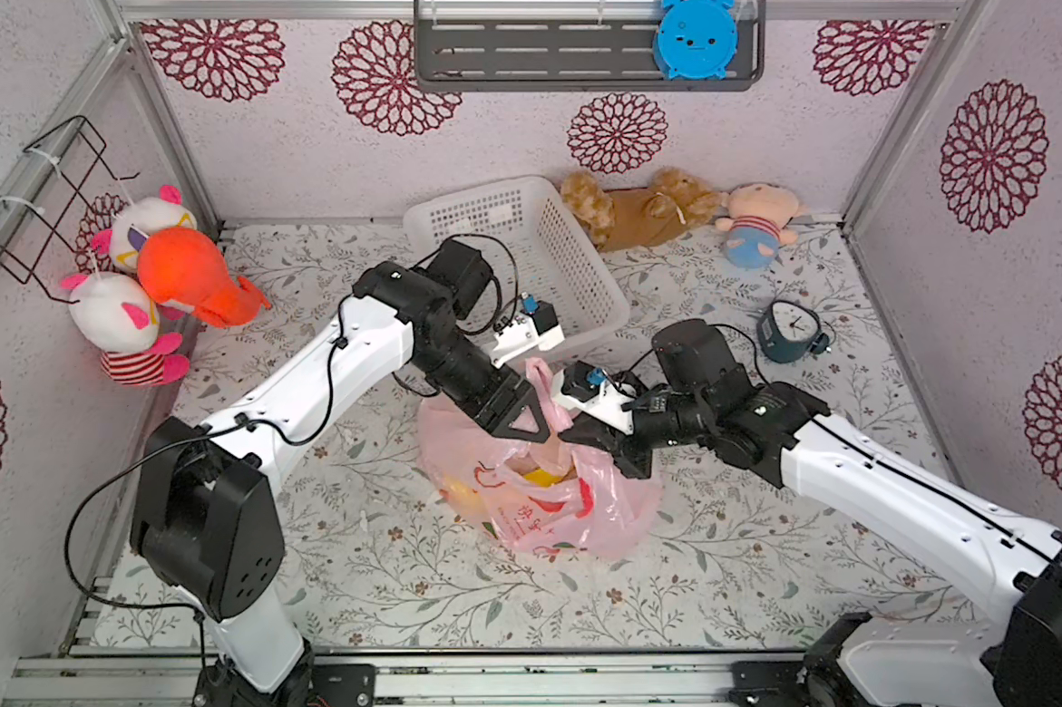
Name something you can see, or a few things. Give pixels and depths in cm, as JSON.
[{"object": "brown teddy bear", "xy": [663, 212], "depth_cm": 109.1}, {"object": "aluminium base rail", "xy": [407, 702], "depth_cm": 76.8}, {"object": "small doll blue outfit", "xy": [757, 223], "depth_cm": 114.2}, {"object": "red plush toy", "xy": [191, 269], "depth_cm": 89.4}, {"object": "black wire rack", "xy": [35, 218], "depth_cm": 76.4}, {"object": "blue alarm clock", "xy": [696, 24], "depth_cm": 91.7}]
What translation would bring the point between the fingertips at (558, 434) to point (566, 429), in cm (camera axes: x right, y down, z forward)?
0.7, -1.1, -2.1
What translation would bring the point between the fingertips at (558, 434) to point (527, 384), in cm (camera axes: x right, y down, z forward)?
-3.8, -6.8, -7.5
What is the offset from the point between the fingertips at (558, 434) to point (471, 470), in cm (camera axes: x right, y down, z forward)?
-10.0, 4.5, 1.2
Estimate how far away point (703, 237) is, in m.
1.214
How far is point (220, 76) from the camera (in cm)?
105.0
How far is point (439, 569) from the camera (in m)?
0.848
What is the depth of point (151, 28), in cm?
98.3
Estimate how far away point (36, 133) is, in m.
0.814
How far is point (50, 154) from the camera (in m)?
0.794
